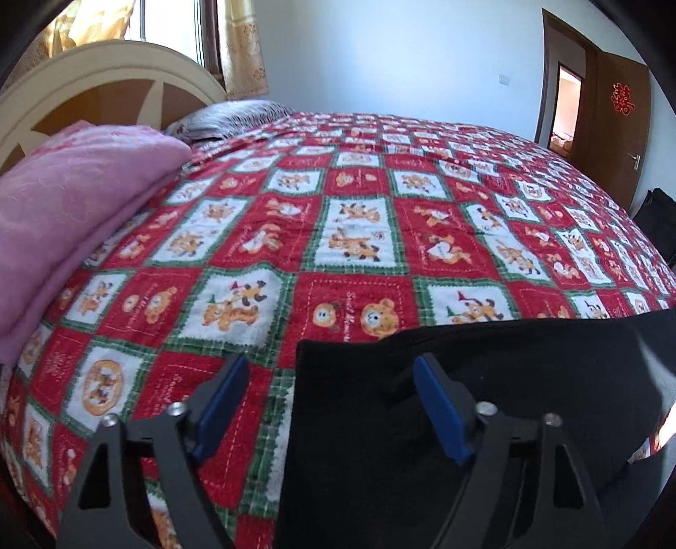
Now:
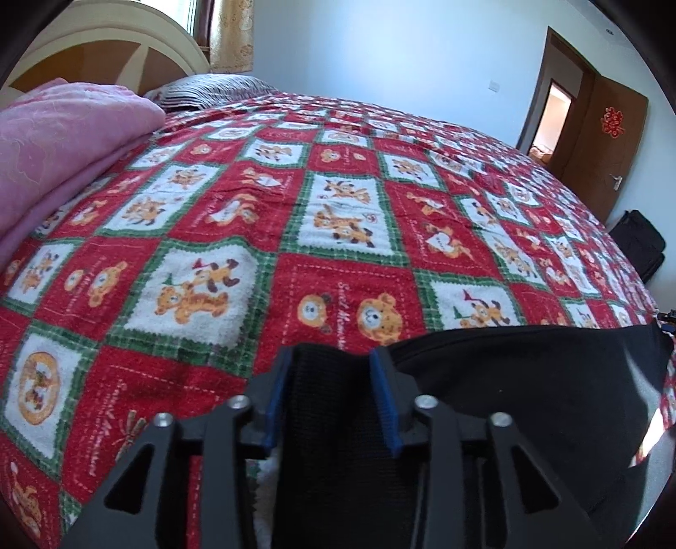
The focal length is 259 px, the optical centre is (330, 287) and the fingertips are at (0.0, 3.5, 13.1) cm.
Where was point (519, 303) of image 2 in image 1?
[514, 300]
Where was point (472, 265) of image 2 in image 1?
[469, 269]
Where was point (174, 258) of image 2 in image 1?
[215, 282]
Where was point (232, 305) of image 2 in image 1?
[261, 315]
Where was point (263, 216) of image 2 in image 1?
[286, 243]
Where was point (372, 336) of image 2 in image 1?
[372, 333]
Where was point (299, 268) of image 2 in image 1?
[315, 283]
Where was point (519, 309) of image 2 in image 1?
[514, 305]
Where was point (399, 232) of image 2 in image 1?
[402, 245]
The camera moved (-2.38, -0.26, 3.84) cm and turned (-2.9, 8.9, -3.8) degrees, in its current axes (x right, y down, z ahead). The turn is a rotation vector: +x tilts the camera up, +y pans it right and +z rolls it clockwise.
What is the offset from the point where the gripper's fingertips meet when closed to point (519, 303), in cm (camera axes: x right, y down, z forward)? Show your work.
In image 1: (514, 300)
Lens distortion: large, but it has little effect on this depth
With the camera's turn undone = (514, 300) rotated by (2.9, -8.9, 3.8) degrees = (458, 296)
Parallax in x = 458 - 519 = -61 px
Pixels from centre = 458 - 330 = 128 px
Depth = (focal length · move right - pixels from centre · move ahead) / parallax = (259 · (-2.38) - 128 · 3.84) / (-61) = (-616.42 - 491.52) / (-61) = -1107.94 / (-61) = 18.2 cm
Right of the camera ≈ 16.5 cm
Down from the camera ≈ 1.4 cm
Offset = (right, down, depth) - fingertips = (16.5, 1.4, 18.2) - (0.0, 3.5, 13.1) = (16.5, -2.1, 5.1) cm
Between the fingers? no
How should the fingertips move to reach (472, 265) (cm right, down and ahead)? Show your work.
In image 1: (469, 269)
Lens distortion: large, but it has little effect on this depth
With the camera's turn undone = (469, 269) rotated by (2.9, -8.9, 3.8) degrees = (422, 265)
Parallax in x = 422 - 472 = -50 px
Pixels from centre = 422 - 330 = 92 px
Depth = (focal length · move right - pixels from centre · move ahead) / parallax = (259 · (-2.38) - 92 · 3.84) / (-50) = (-616.42 - 353.28) / (-50) = -969.7 / (-50) = 19.4 cm
Right of the camera ≈ 12.0 cm
Down from the camera ≈ -1.9 cm
Offset = (right, down, depth) - fingertips = (12.0, -1.9, 19.4) - (0.0, 3.5, 13.1) = (12.0, -5.4, 6.3) cm
Between the fingers? no
